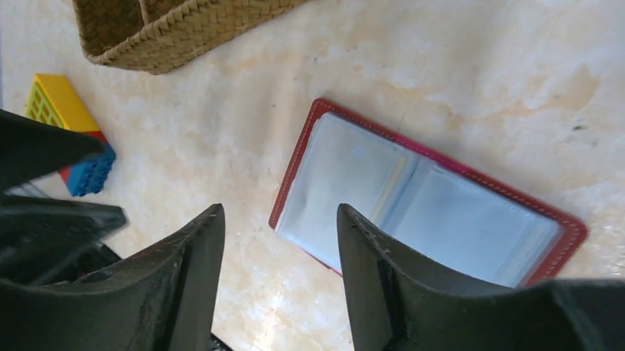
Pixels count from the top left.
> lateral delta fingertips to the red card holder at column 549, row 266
Right by 5.2 in.
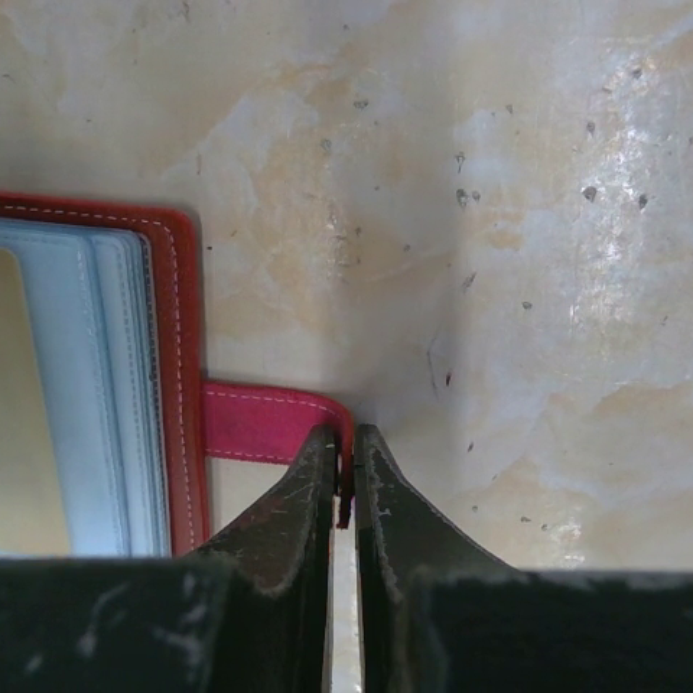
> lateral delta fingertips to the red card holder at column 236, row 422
Left by 1.1 in.
